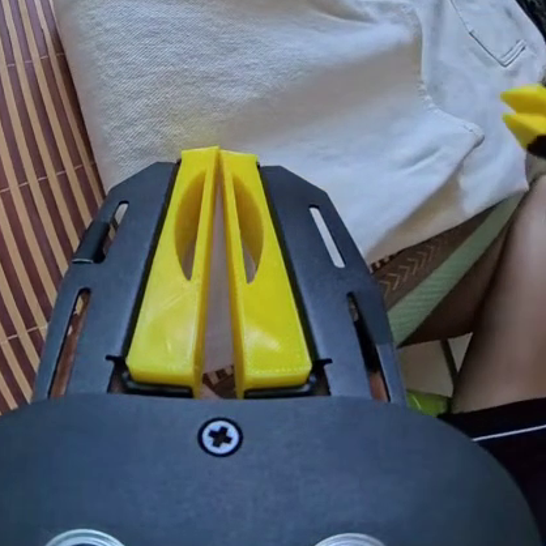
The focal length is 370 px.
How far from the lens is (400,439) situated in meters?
0.061

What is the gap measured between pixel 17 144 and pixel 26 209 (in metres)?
0.049

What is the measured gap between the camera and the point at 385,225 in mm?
339

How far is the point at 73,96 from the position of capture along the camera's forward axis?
0.739 ft

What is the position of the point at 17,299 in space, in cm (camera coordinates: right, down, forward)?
(-16.4, 2.8, 20.9)

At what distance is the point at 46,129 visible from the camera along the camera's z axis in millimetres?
216

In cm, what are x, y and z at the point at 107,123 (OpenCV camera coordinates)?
(-10.3, -8.9, 19.8)

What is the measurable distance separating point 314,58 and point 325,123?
0.059 metres

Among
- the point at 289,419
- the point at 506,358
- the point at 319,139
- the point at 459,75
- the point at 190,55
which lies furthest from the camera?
the point at 506,358

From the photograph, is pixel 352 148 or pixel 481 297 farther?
pixel 481 297

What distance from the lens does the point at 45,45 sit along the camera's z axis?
212 mm

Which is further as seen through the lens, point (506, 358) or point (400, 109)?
point (506, 358)

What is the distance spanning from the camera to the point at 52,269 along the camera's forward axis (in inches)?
8.68

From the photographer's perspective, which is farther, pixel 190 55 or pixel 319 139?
pixel 319 139

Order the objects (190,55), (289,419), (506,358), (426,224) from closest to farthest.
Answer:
1. (289,419)
2. (190,55)
3. (426,224)
4. (506,358)

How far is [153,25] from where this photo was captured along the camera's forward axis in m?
0.204

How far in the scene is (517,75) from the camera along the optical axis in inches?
21.41

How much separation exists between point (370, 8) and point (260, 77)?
0.189 metres

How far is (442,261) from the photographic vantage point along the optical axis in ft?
1.452

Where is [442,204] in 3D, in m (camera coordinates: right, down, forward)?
(0.196, -0.068, 0.403)

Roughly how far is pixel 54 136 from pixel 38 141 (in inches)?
0.49

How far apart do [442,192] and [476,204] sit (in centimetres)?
7.6

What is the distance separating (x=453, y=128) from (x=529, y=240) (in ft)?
1.118
